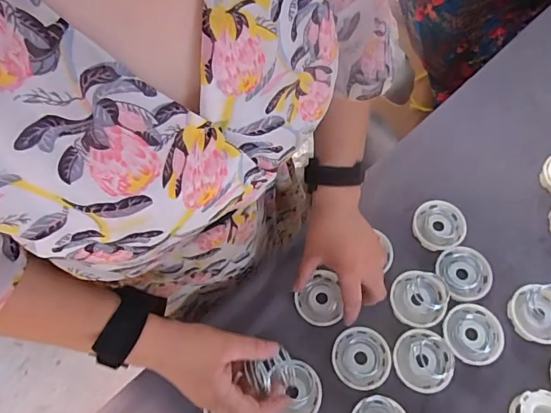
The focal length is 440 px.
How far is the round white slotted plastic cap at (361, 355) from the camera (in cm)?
49.0
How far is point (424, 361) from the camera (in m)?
0.47
